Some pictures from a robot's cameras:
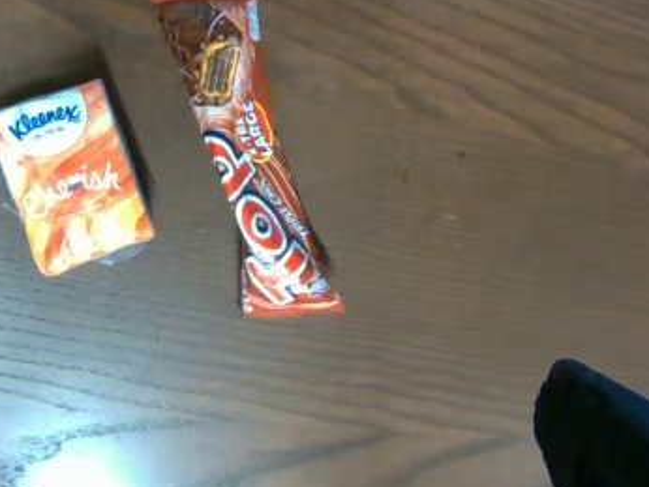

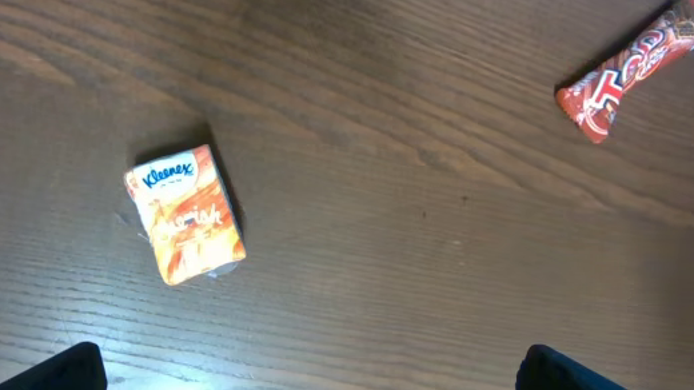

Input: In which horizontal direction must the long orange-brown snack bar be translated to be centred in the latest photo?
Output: left
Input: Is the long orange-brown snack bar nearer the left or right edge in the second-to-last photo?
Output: left
